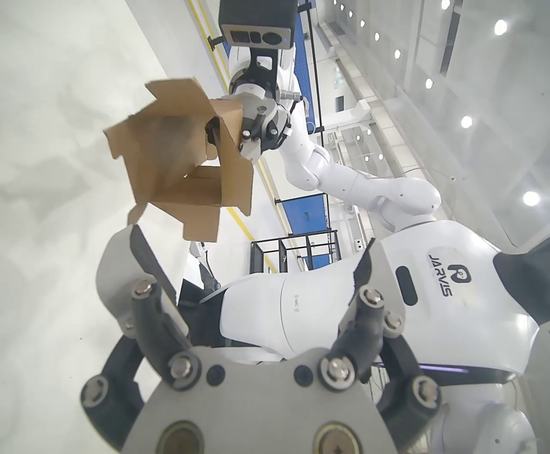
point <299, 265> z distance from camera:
158 inches
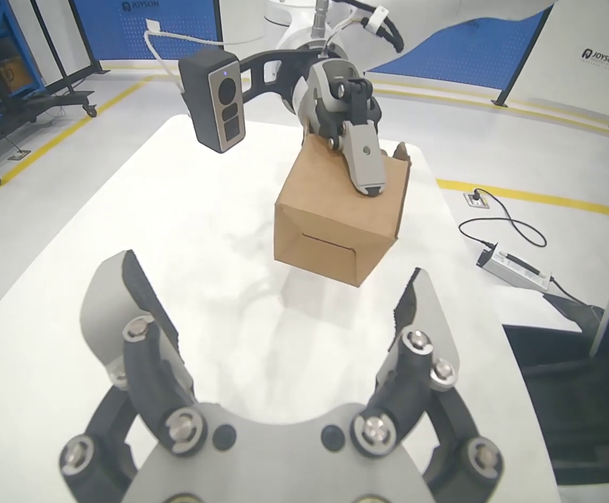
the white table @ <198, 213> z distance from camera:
15 inches
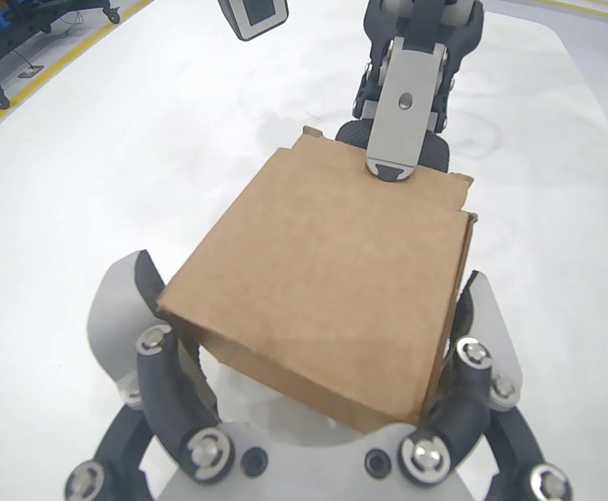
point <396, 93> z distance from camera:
5 inches
